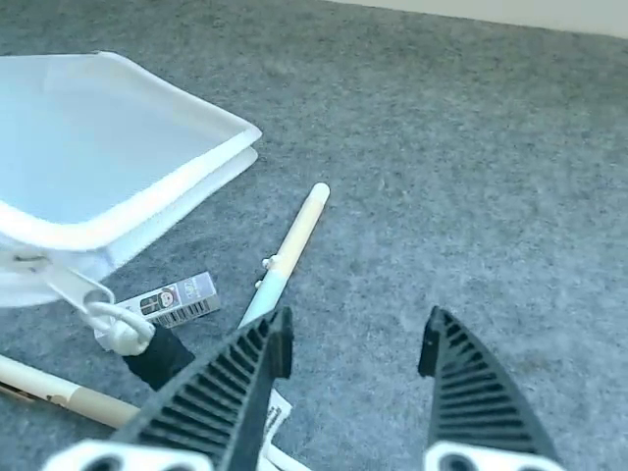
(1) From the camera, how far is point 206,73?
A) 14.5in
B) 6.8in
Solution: A
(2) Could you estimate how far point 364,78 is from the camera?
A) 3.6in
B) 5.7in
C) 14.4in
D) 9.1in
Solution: C
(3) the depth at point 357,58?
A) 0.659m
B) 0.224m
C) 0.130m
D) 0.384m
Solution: D
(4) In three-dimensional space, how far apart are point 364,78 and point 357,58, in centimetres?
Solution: 2.9cm
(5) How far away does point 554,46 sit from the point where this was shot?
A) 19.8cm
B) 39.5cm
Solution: B
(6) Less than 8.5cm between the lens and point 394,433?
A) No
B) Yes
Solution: A
